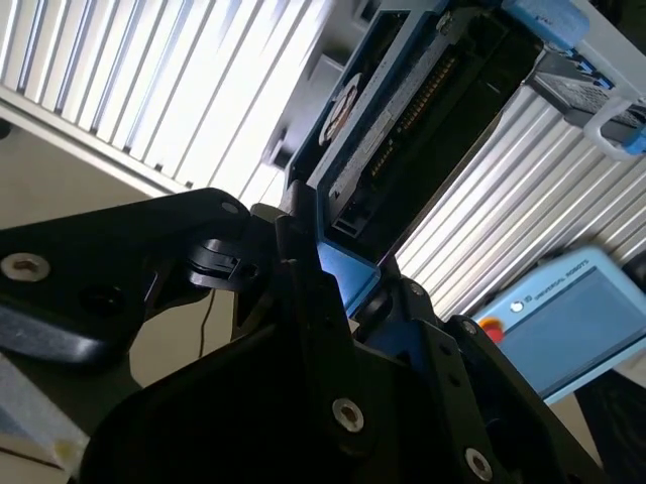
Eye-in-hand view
(1) What's the camera's distance to the point at 199,68?
(A) 42.3 cm
(B) 82.6 cm
Solution: (A)
(2) What's the camera's distance to the point at 239,82?
(A) 43.0 cm
(B) 30.5 cm
Solution: (A)
(3) What's the camera's distance to the point at 611,63?
(A) 13.5 cm
(B) 3.5 cm
(C) 26.4 cm
(D) 6.9 cm
Solution: (C)
(4) What's the camera's distance to the point at 32,56?
(A) 62.9 cm
(B) 42.1 cm
Solution: (B)
(5) What's the camera's distance to the point at 55,355?
(A) 3.5 cm
(B) 6.2 cm
(C) 2.0 cm
Solution: (B)
(6) What's the camera's distance to the point at 126,46?
(A) 68.5 cm
(B) 187.2 cm
(C) 41.4 cm
(D) 113.2 cm
Solution: (C)
(7) Estimate the camera's range to the point at 516,251.
(A) 105.4 cm
(B) 208.3 cm
(C) 53.3 cm
Solution: (C)
(8) Straight-line distance, the point at 32,56 to the point at 239,82?
(A) 34.4 cm
(B) 22.1 cm
(C) 14.2 cm
(D) 53.5 cm
Solution: (B)
